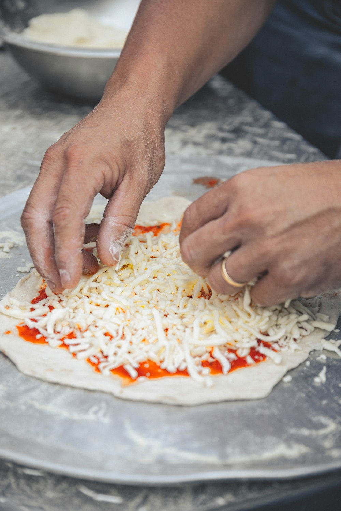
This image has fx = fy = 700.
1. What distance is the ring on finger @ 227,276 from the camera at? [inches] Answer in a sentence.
Its depth is about 15.0 in.
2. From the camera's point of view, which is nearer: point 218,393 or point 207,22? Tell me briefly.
Closer: point 218,393
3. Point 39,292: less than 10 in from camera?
No.
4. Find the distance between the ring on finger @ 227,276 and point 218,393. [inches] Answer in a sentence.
My estimate is 2.5 in.
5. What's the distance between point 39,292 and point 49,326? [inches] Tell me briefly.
approx 1.6 in
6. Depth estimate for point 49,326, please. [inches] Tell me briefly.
About 16.3 in.
